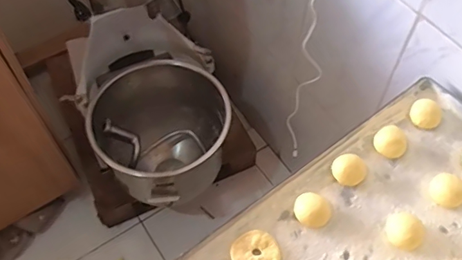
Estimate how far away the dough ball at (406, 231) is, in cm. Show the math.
Opposite edges: (384, 231), (424, 231)
True size ≈ 5.1 cm
Size in the image = 424 - 384 = 40 px
Focal length ≈ 460 px
Distance = focal length × true size / size in the image = 460 × 5.1 / 40 = 58.6 cm
